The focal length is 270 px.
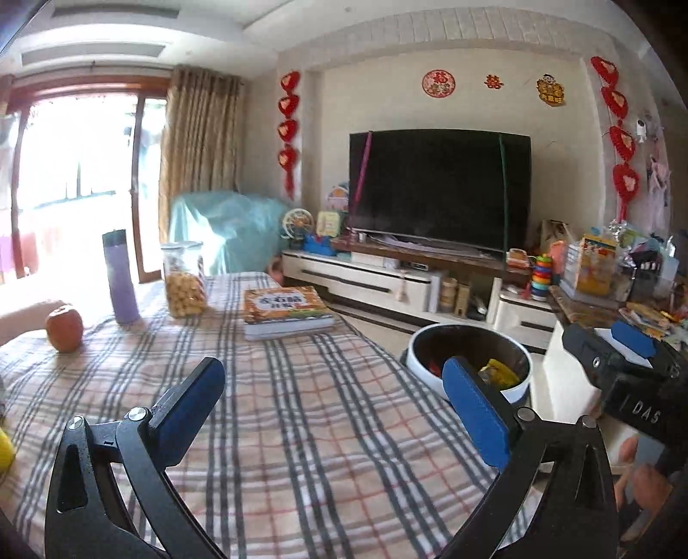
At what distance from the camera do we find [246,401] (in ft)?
0.919

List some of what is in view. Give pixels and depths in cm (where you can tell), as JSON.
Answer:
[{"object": "book", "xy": [285, 310], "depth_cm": 48.9}, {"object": "bin", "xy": [419, 366], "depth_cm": 32.0}, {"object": "tablecloth", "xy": [301, 429], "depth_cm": 24.8}, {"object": "orange fruit", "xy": [64, 328]}, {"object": "snack jar", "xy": [185, 282], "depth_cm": 47.9}, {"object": "purple bottle", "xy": [119, 279], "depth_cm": 41.8}]

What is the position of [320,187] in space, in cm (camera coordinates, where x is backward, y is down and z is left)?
(-216.5, -81.2, 9.3)

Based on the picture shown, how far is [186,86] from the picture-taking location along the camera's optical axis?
1.793 metres

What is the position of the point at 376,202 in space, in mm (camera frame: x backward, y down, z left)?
(-1692, -536, -296)

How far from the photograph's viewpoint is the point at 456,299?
140.9cm

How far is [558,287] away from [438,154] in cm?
100.6

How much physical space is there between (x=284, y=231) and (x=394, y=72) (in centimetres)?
156.7

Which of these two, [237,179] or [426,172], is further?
[237,179]

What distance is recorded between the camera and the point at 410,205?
61.69 inches

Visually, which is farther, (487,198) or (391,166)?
(391,166)

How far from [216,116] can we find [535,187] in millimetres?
2925

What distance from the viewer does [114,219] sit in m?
2.528

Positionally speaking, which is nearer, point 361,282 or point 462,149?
point 462,149

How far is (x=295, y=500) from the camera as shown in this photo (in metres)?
0.165

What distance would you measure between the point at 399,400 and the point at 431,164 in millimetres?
1500

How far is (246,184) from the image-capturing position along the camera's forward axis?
8.830ft

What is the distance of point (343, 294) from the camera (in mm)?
1789
